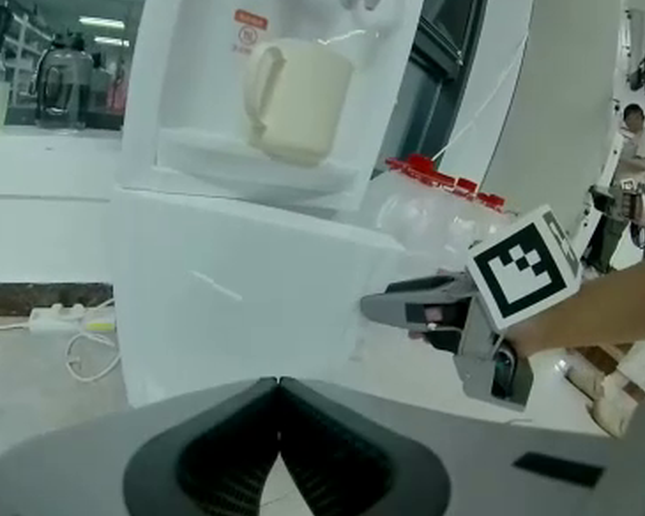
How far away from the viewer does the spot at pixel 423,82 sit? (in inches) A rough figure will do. Its depth is about 50in.
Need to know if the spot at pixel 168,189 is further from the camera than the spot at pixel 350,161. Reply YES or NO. NO.
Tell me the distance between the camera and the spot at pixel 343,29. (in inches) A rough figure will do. It's about 10in away.
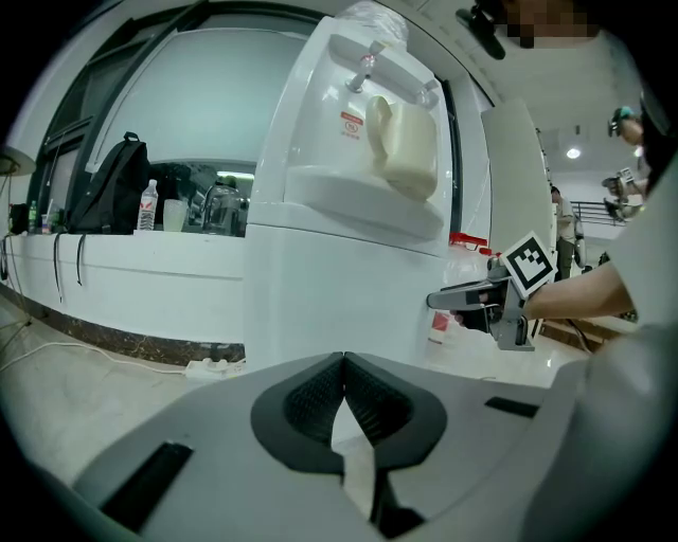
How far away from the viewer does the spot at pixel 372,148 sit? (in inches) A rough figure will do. Its depth is about 5in.
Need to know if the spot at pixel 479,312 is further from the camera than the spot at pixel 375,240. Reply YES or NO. YES.
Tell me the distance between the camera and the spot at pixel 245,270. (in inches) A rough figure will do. It's about 5in away.
